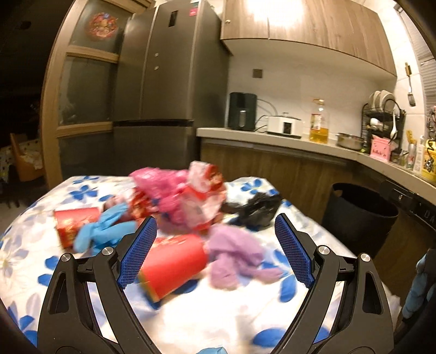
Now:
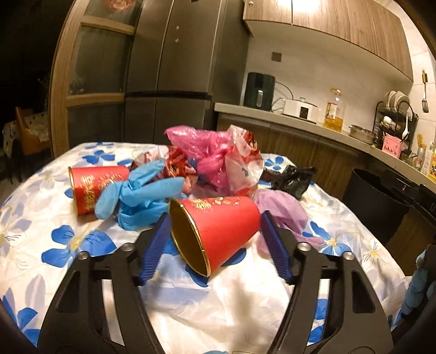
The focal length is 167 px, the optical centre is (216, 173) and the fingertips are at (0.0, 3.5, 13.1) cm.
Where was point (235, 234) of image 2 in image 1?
[179, 270]
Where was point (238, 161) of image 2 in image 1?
[193, 199]
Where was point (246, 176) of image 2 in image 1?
[199, 214]
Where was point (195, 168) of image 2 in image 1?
[157, 207]
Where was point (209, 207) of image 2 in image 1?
[156, 247]
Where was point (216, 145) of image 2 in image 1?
[174, 185]
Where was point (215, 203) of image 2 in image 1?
[163, 243]
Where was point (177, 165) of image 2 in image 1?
[141, 204]
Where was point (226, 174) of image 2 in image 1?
[183, 211]
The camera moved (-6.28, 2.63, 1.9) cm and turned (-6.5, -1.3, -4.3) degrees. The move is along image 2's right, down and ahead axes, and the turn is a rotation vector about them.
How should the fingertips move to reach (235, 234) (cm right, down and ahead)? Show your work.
Same point in image 1: (179, 270)
Lens distortion: too large to triangulate
Depth by eye ≈ 14.9 cm
Right of the camera ≈ 1.8 cm
Down from the camera ≈ 5.7 cm
From the fingertips = (right, down, depth) − fingertips = (1.8, 5.7, 14.9) − (0.0, 3.5, 13.1) = (1.8, 2.2, 1.8) cm
Would closing now pinch that exact spot? no
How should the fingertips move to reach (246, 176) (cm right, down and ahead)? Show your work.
Same point in image 1: (199, 214)
Lens distortion: small
With the camera's turn undone = (199, 214) rotated by (6.5, 1.3, 4.3) degrees = (201, 193)
Shift in x = 201 − 246 = -45 px
Pixels from centre = 201 − 216 = -15 px
Depth = (focal length × move right − pixels from centre × move ahead) / shift = (167 × (-6.28) − (-15) × 1.9) / (-45) = (-1048.76 − (-28.5)) / (-45) = -1020.26 / (-45) = 22.7 cm
Right of the camera = (x − centre x) × depth / focal length = (246 − 216) × 22.7 / 167 = 4.1 cm
Down from the camera = (y − centre y) × depth / focal length = (176 − 173) × 22.7 / 167 = 0.4 cm
From the fingertips = (right, down, depth) − fingertips = (4.1, 0.4, 22.7) − (0.0, 3.5, 13.1) = (4.1, -3.1, 9.6) cm
Would closing now pinch that exact spot? no
